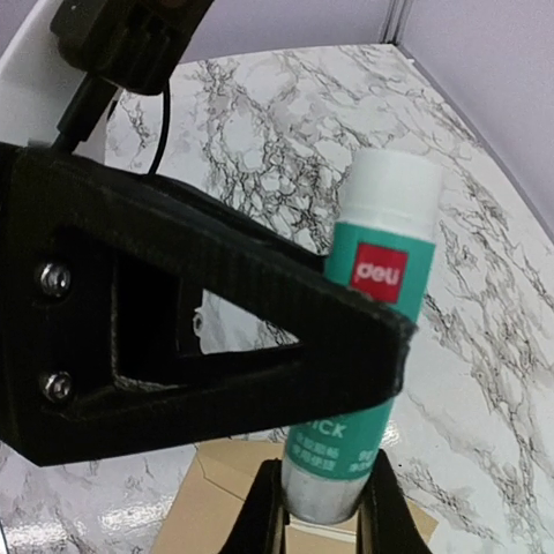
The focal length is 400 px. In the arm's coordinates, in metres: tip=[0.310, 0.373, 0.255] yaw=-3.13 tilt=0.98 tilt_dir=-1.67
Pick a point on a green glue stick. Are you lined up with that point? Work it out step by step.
Green glue stick: at (380, 259)
Going straight down, the gripper lands at: (310, 476)
Offset right in the image ≈ 0.004 m
Offset up in the image ≈ 0.033 m
Image right, in the arm's axes = (cos(yaw), sin(yaw)) = (cos(-3.13), sin(-3.13)) = (-1.000, -0.012)
Image up, in the arm's axes = (-sin(yaw), cos(yaw)) = (0.012, -1.000)
Move = offset right * image right + offset up * image up = 0.004 * (-1.000, -0.012) + 0.033 * (0.012, -1.000) = (-0.004, -0.033) m
Goal = tip + move = (0.310, 0.373) + (-0.004, -0.033) = (0.306, 0.340) m
Length of the move = sqrt((-0.004)^2 + (-0.033)^2) = 0.033 m
Lined up (within 0.02 m)? 0.033 >= 0.02, so no
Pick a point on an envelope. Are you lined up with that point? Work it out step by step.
Envelope: at (197, 524)
Going straight down, the gripper lands at: (310, 476)
Offset right in the image ≈ -0.054 m
Offset up in the image ≈ -0.041 m
Image right, in the arm's axes = (cos(yaw), sin(yaw)) = (cos(-3.13), sin(-3.13)) = (-1.000, -0.012)
Image up, in the arm's axes = (-sin(yaw), cos(yaw)) = (0.012, -1.000)
Move = offset right * image right + offset up * image up = -0.054 * (-1.000, -0.012) + (-0.041) * (0.012, -1.000) = (0.054, 0.042) m
Goal = tip + move = (0.310, 0.373) + (0.054, 0.042) = (0.364, 0.415) m
Length of the move = sqrt(0.054^2 + 0.042^2) = 0.068 m
Lined up (within 0.02 m)? 0.068 >= 0.02, so no
